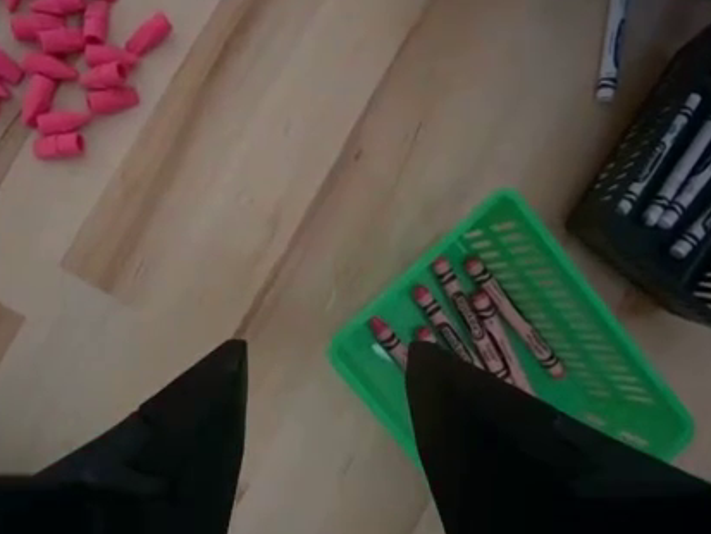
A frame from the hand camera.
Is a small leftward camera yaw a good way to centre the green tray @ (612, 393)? no
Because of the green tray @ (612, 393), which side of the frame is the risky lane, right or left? right
